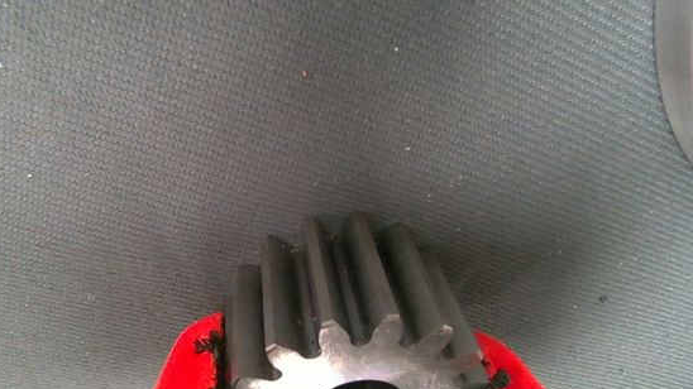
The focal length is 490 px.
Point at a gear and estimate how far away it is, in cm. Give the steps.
Position in the image: (354, 350)
Endpoints: (228, 358), (470, 331)
Apparent size = sqrt((470 - 228)^2 + (358 - 331)^2) = 244 px
True size ≈ 3.8 cm
Depth = focal length * true size / apparent size = 490 * 3.8 / 244 = 7.6 cm
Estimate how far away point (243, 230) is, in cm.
8.5
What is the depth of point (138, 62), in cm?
6.7
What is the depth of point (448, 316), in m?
0.078
